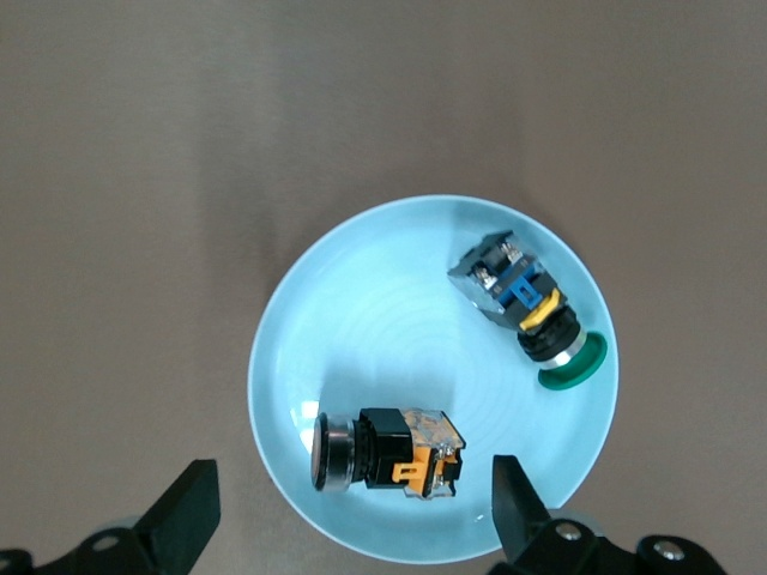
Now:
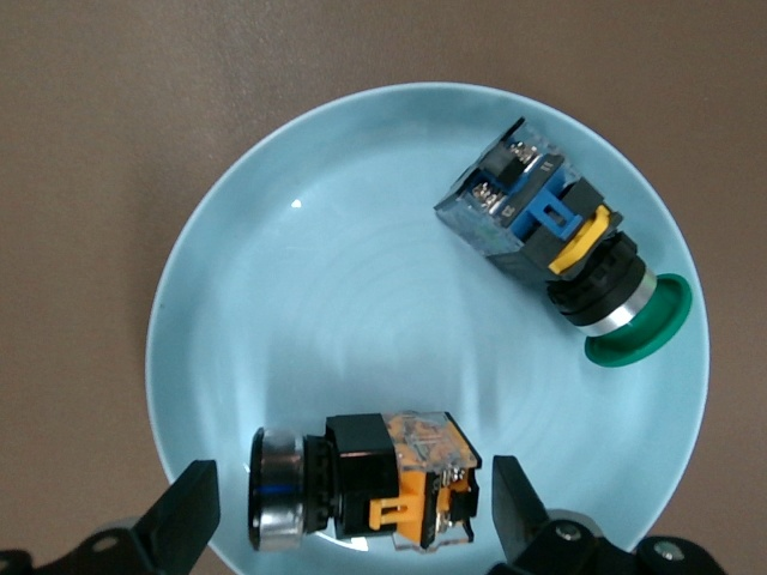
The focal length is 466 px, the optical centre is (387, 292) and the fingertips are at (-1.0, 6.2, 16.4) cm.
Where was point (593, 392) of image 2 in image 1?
[542, 405]
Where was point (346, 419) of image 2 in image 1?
[377, 411]
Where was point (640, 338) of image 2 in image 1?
[573, 373]
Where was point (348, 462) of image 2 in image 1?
[382, 439]
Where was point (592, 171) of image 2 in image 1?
[552, 260]
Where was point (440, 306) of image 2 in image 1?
[444, 339]
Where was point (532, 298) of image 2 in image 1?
[506, 339]
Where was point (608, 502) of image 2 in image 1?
[544, 479]
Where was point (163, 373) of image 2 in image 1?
[260, 372]
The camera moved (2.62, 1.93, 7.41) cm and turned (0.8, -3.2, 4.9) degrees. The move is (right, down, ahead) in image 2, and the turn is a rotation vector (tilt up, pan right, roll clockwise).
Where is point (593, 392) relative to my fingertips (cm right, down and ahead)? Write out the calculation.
Same point in image 1: (542, 405)
Lens distortion: small, but the point shifts too little to triangulate reliably
Depth by eye ≈ 17.3 cm
Right of the camera = (x - centre x) * depth / focal length = (593 - 387) * 17.3 / 466 = 7.6 cm
Down from the camera = (y - centre y) * depth / focal length = (392 - 292) * 17.3 / 466 = 3.7 cm
From the fingertips = (right, down, depth) - fingertips = (7.6, 3.7, 17.3) - (-1.0, 6.2, 16.4) = (8.6, -2.5, 0.9) cm
If I closed now, would that point be between the fingertips? no
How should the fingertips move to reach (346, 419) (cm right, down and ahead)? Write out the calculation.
Same point in image 1: (377, 411)
Lens distortion: small
Without the rotation = (377, 411) rotated by (-0.8, 3.2, -4.9) degrees = (414, 417)
Disparity in x = 414 - 346 = 68 px
Pixels from centre = 414 - 387 = 27 px
Depth = (focal length * move right - pixels from centre * move ahead) / disparity = (466 * 2.62 - 27 * 7.41) / 68 = (1220.92 - 200.07) / 68 = 1020.85 / 68 = 15.0 cm
Right of the camera = (x - centre x) * depth / focal length = (346 - 387) * 15.0 / 466 = -1.3 cm
Down from the camera = (y - centre y) * depth / focal length = (419 - 292) * 15.0 / 466 = 4.1 cm
From the fingertips = (right, down, depth) - fingertips = (-1.3, 4.1, 15.0) - (-1.0, 6.2, 16.4) = (-0.3, -2.1, -1.4) cm
If I closed now, would that point be between the fingertips? no
